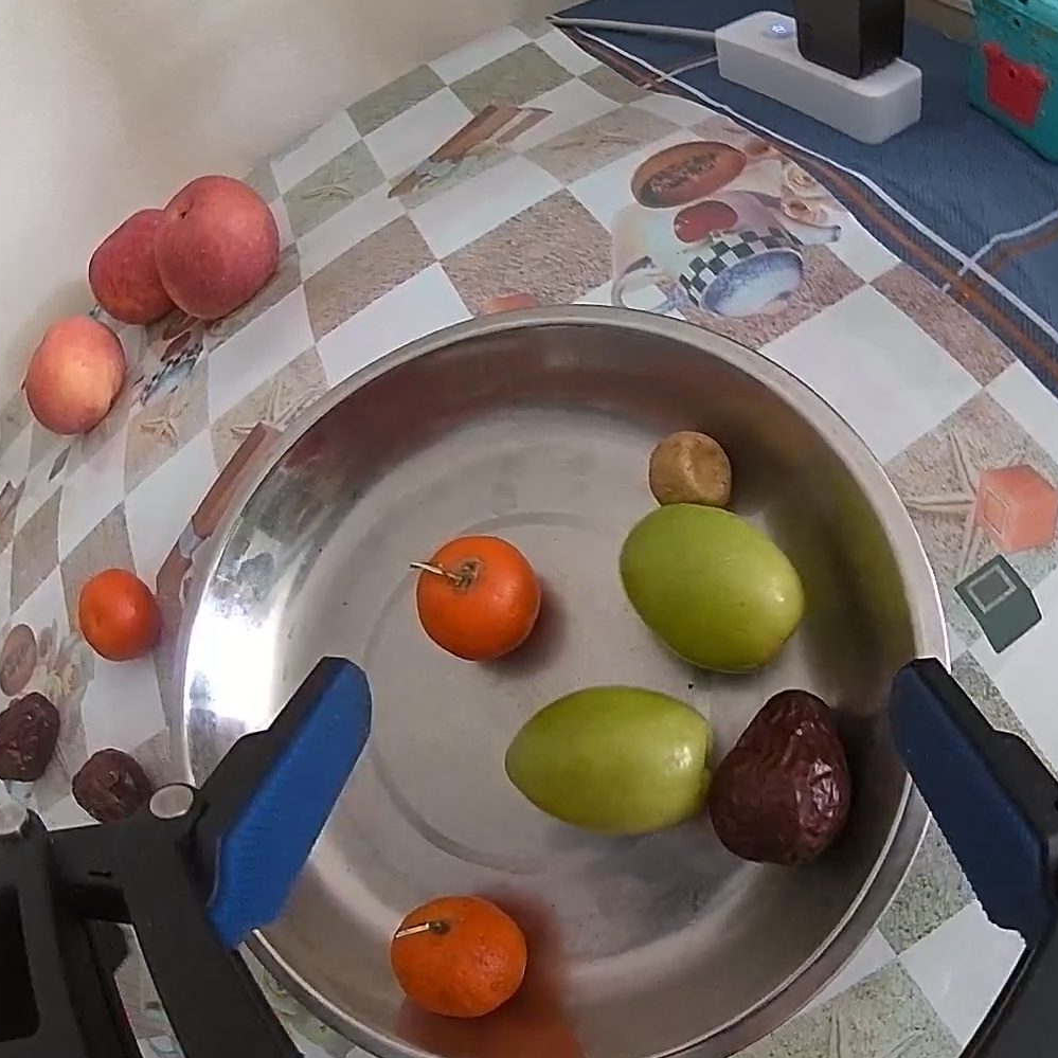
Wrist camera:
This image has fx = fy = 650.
How about the green fruit @ <707, 584>, does it exceed 6.9 cm across? Yes or no?
no
Hey, which is nearer the camera, the power strip or the green fruit @ <707, 584>?
the green fruit
camera to the small tan round fruit @ <689, 468> distance pls
about 18.4 cm
